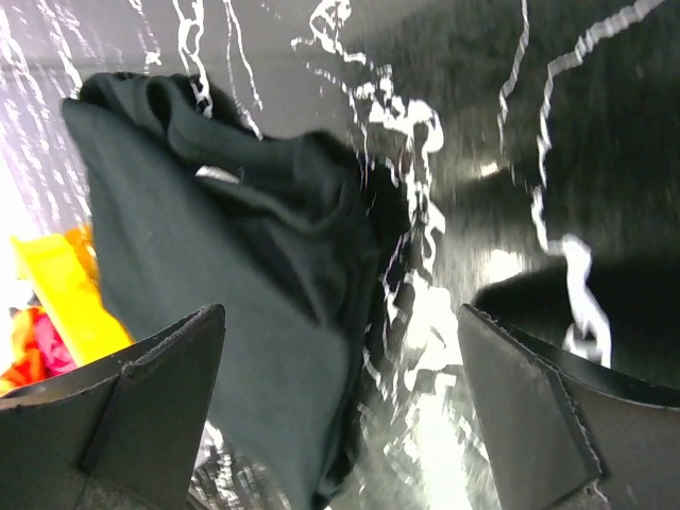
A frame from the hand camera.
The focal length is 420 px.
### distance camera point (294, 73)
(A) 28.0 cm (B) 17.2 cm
(B)

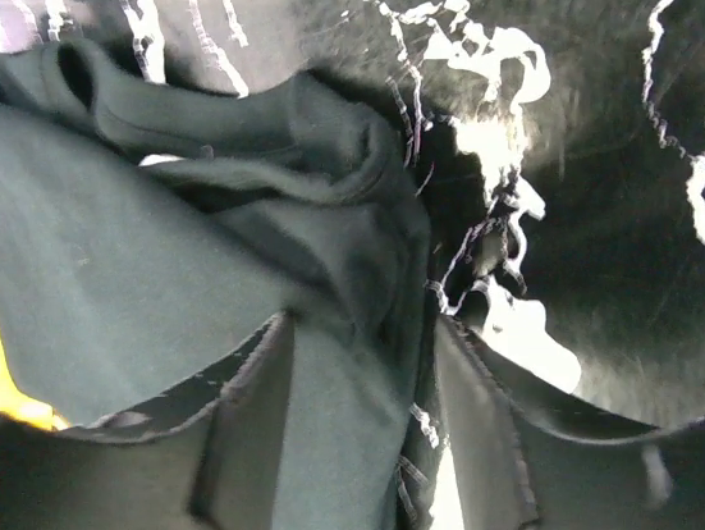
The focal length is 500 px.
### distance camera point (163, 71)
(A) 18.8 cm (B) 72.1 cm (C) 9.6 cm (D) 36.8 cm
(A)

